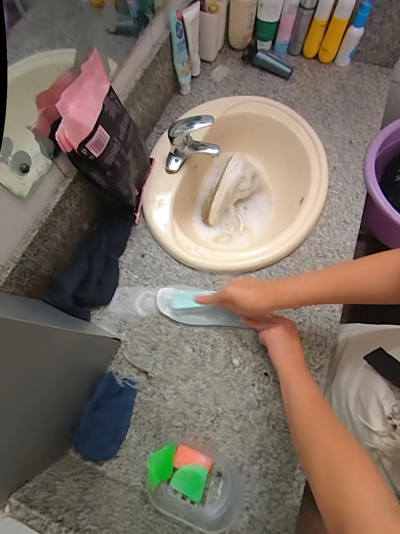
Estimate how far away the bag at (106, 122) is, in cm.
53.3
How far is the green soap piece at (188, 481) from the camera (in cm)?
42.3
